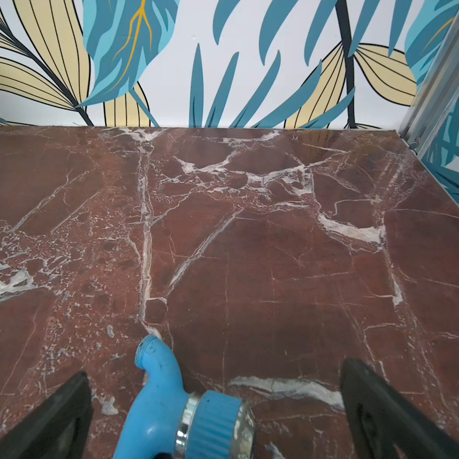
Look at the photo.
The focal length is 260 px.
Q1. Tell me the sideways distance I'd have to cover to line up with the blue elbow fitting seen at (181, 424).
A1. 19 mm left

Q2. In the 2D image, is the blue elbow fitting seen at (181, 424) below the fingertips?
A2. yes

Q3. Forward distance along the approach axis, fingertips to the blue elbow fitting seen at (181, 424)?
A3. 14 mm

